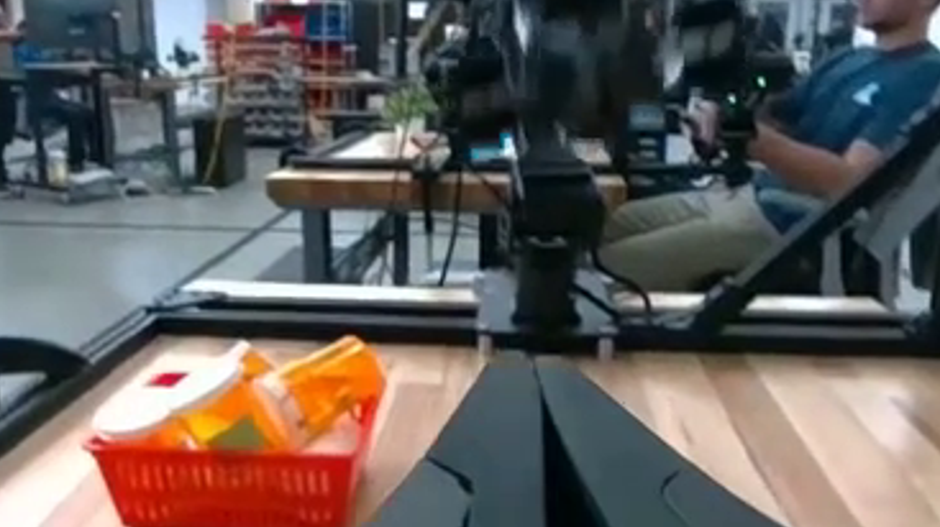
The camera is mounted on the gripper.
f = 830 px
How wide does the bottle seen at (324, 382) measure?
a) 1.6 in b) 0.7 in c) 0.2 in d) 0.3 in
a
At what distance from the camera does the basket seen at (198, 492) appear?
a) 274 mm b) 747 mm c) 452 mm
c
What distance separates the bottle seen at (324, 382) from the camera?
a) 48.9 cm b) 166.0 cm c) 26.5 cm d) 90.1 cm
a
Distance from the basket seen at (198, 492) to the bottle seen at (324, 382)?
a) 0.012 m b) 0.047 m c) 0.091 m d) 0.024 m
c
